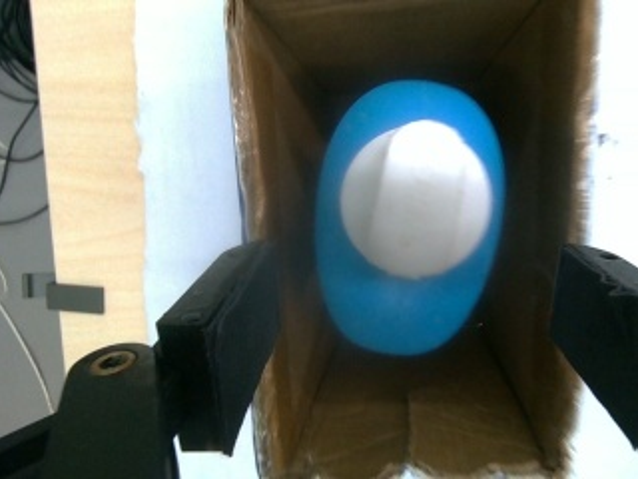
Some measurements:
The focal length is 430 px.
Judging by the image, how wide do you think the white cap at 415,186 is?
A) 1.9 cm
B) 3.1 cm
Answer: B
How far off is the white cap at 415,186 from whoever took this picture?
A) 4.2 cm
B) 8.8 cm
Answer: B
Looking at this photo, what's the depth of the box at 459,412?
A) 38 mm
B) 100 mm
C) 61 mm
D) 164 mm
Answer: D
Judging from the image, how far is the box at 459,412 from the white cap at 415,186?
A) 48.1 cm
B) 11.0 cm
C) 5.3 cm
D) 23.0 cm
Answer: B
